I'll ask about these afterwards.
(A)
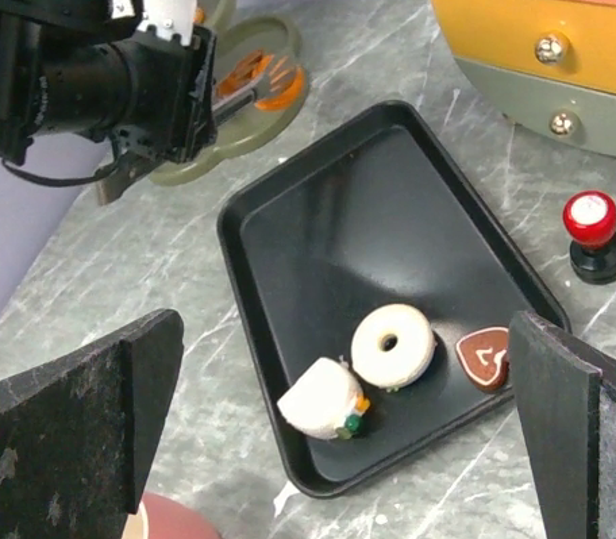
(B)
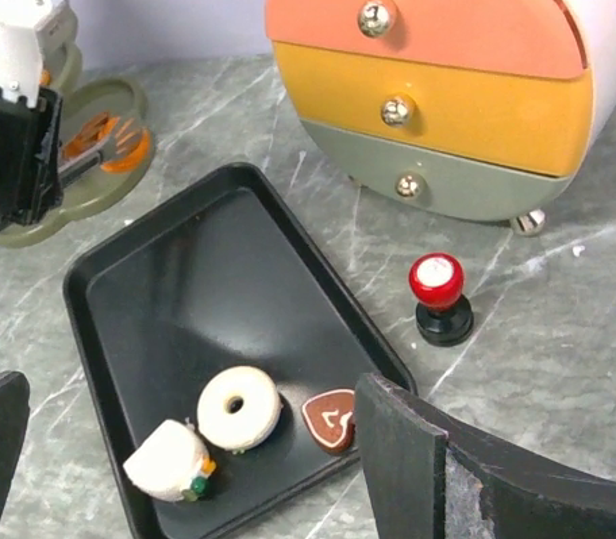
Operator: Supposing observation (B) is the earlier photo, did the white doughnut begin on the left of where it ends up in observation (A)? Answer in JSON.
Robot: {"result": "yes"}
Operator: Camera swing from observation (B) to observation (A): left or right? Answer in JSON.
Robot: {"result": "left"}
